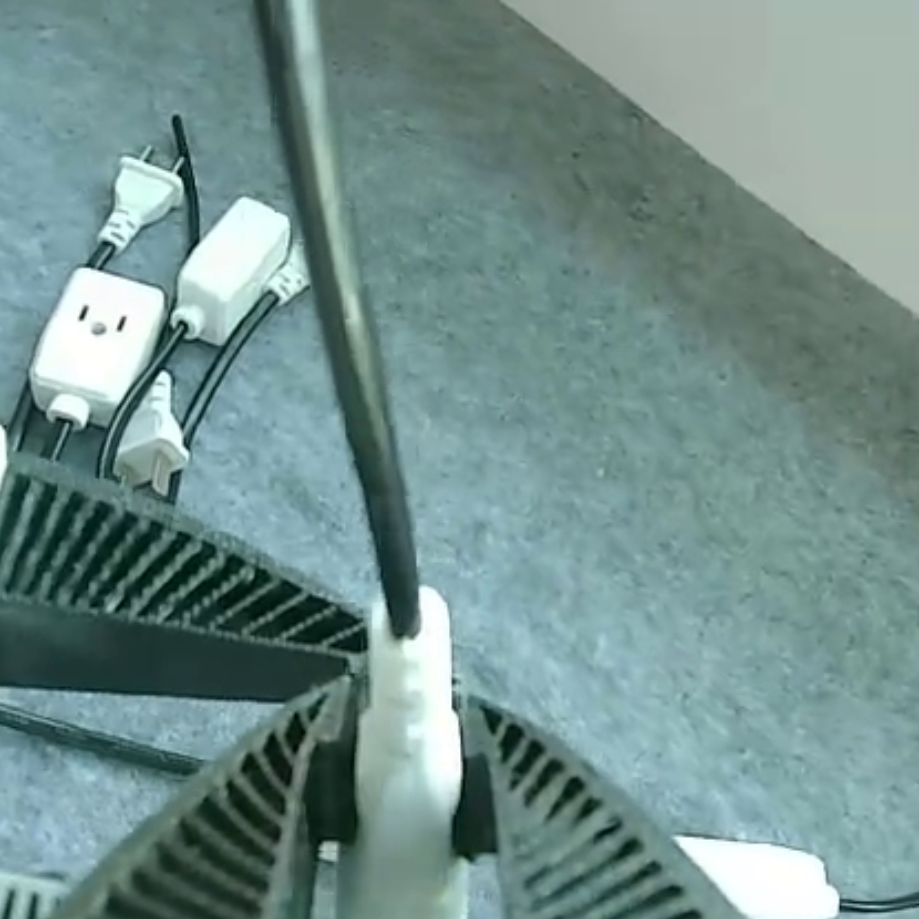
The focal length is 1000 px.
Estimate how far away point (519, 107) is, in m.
0.475
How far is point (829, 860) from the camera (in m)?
0.320
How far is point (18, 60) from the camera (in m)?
0.396
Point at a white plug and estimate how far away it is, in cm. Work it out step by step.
Position in the image: (401, 800)
Edge pixels: (355, 766), (461, 766)
Span in the image = 461 − 355 = 106 px
Real span ≈ 1.2 cm
Depth = focal length × real span / span in the image = 1000 × 1.2 / 106 = 11.3 cm
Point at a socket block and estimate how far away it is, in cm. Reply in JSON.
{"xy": [94, 337], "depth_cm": 31.6}
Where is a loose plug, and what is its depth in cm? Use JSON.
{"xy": [145, 193], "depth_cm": 36.5}
